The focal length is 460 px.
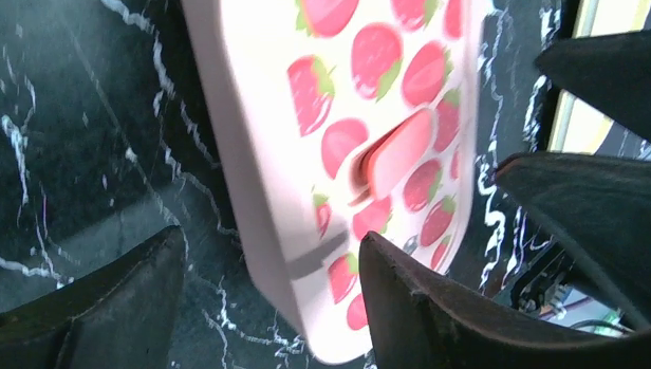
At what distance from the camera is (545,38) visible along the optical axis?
300mm

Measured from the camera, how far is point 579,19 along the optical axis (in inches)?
11.71

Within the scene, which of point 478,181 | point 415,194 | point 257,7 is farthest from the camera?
point 478,181

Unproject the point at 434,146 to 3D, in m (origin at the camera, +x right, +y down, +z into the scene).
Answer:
(0.040, -0.014, 0.174)

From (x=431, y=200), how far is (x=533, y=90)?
174mm

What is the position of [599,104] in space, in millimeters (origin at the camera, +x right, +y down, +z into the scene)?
(104, -31, 185)

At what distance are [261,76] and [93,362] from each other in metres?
0.069

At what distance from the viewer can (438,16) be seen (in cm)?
14.8

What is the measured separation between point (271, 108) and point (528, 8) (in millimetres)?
224

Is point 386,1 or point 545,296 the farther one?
point 545,296

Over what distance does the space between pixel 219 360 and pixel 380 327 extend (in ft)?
0.432

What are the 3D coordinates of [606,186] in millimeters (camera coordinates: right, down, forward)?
(71, 1, 124)

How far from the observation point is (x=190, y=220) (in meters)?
0.177

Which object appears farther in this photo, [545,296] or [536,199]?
[545,296]

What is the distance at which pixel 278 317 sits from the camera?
238 mm

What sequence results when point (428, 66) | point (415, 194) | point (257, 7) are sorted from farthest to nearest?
1. point (415, 194)
2. point (428, 66)
3. point (257, 7)

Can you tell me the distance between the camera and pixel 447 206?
20.1 cm

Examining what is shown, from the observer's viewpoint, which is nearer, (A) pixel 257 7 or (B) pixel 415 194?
(A) pixel 257 7

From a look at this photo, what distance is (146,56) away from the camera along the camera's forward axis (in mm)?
141

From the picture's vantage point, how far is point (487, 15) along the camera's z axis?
9.86 inches

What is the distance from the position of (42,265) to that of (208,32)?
0.336 ft

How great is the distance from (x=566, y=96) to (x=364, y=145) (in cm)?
24.4

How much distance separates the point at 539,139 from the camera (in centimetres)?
35.4
